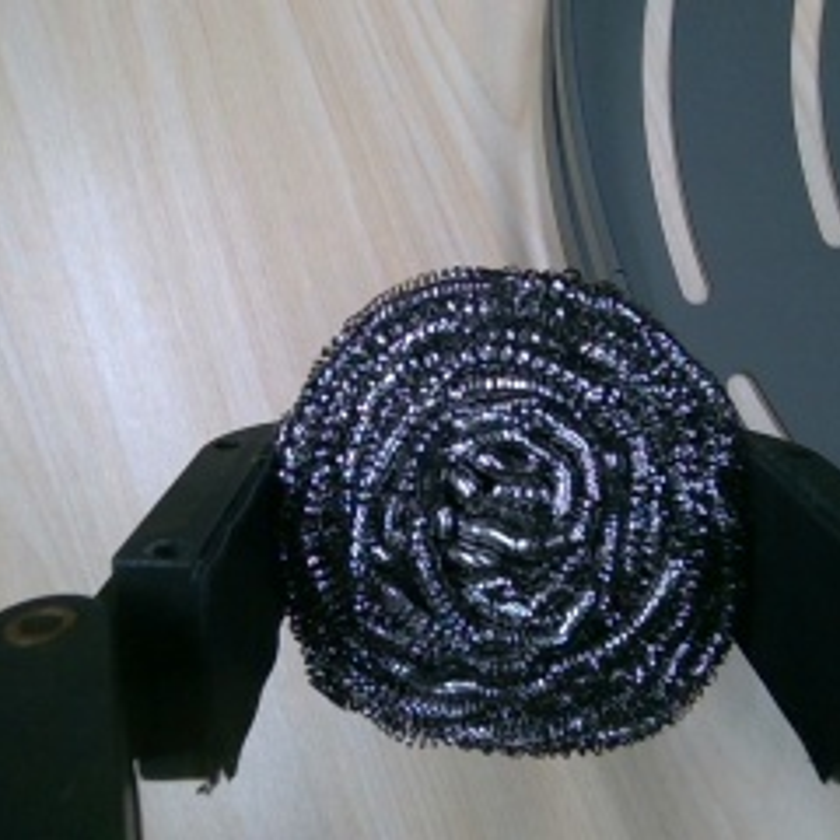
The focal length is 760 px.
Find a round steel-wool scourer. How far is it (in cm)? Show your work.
Pixel: (512, 460)
Edge pixels: (511, 271), (511, 750)
Apparent span = 750 − 271 = 479 px
Real span ≈ 4.7 cm
Depth = focal length × real span / apparent span = 760 × 4.7 / 479 = 7.5 cm
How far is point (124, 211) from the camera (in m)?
0.21
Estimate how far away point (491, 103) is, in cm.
20.9
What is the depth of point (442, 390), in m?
0.07
